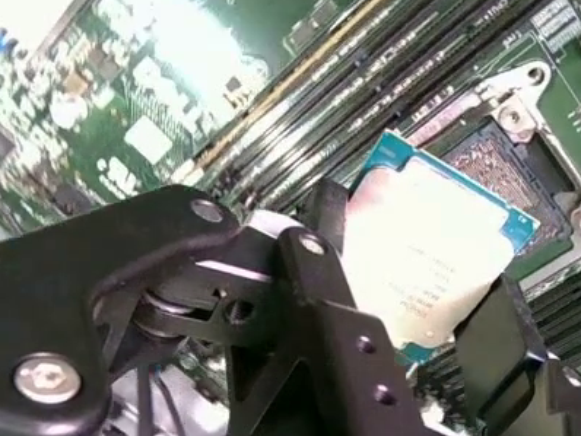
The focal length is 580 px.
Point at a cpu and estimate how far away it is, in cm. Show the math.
Pixel: (447, 236)
Edges: (350, 196), (480, 298)
Size in the image = √((480 − 350)² + (298 − 196)²) = 165 px
True size ≈ 4.4 cm
Depth = focal length × true size ÷ size in the image = 580 × 4.4 ÷ 165 = 15.5 cm
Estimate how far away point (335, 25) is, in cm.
17.8
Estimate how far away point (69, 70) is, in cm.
19.3
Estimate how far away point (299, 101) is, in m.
0.190
